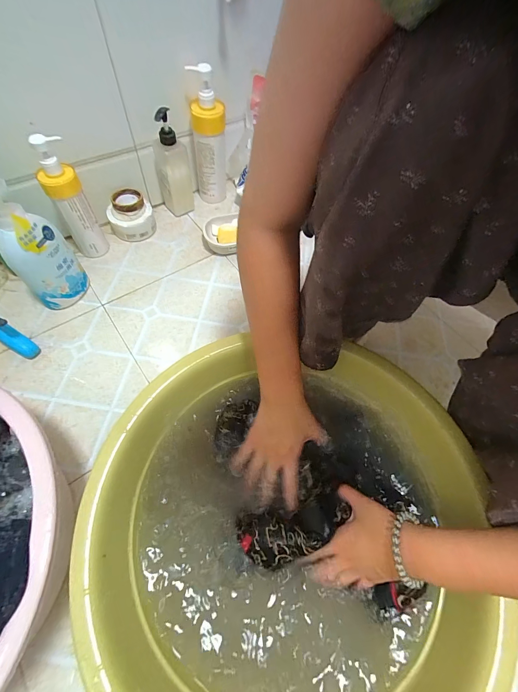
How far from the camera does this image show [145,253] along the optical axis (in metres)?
0.733

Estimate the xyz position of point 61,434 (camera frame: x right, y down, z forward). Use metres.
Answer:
(-0.334, 0.150, 0.507)

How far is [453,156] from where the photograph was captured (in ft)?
0.543

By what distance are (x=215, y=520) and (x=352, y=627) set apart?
0.195 meters

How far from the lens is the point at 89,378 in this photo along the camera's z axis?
55.9 cm

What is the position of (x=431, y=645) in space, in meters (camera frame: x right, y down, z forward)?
(0.183, 0.319, 0.318)

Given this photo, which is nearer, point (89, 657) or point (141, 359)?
point (89, 657)

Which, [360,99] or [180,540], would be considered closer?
[360,99]

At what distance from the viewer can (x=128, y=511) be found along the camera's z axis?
1.133ft

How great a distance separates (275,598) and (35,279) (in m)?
0.631

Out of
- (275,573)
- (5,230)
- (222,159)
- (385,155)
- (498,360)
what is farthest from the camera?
(222,159)

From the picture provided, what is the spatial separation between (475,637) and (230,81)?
3.945 feet

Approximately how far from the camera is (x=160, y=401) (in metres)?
0.385

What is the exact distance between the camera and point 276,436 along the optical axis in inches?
15.78

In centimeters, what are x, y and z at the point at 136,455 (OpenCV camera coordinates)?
(-14.8, 13.2, 36.1)

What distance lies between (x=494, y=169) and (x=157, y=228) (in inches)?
29.68

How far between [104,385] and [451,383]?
66.6 cm

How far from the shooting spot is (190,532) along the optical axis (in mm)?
375

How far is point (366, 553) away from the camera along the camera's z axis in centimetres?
34.7

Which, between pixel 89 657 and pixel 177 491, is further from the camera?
pixel 177 491

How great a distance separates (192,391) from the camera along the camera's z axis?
1.378 ft

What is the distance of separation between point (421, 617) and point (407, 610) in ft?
0.048

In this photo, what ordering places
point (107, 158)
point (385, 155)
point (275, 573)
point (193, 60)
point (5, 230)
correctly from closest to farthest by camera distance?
1. point (385, 155)
2. point (275, 573)
3. point (5, 230)
4. point (107, 158)
5. point (193, 60)
